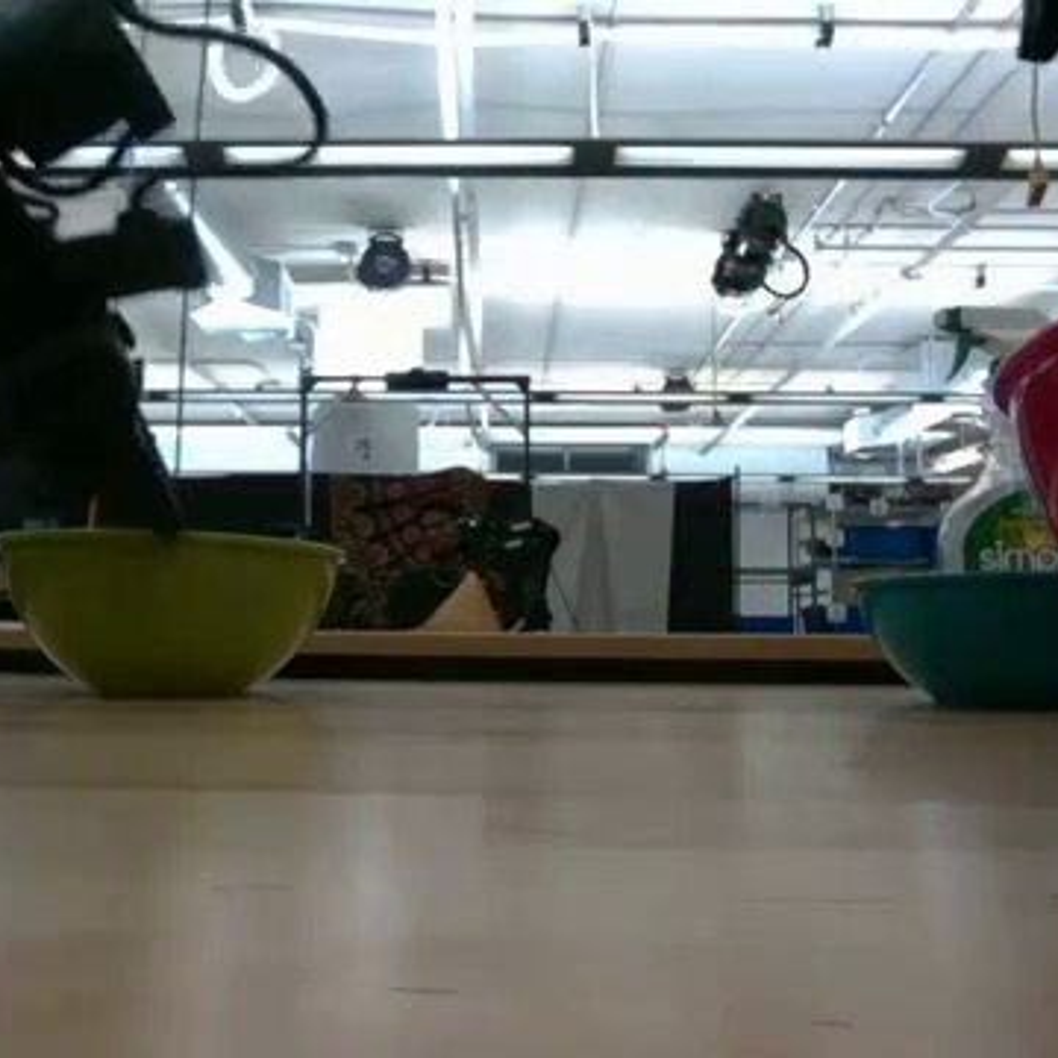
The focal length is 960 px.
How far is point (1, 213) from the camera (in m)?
0.39
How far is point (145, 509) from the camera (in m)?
0.42
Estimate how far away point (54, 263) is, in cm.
39.2
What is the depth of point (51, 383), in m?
0.34
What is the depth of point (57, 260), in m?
0.39
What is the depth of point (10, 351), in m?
0.40
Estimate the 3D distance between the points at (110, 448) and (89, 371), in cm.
6.9
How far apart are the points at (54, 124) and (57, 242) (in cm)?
4.5
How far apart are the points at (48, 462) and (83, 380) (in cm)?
6.5
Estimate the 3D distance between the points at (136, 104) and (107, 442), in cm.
14.0
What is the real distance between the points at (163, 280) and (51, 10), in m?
0.11
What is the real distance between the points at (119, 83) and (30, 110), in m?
0.04
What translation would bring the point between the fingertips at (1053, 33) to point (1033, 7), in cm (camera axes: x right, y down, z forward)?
0.1, -1.5, 1.2
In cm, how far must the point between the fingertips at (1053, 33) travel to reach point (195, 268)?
32.3
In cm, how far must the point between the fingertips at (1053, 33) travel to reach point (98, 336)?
32.4
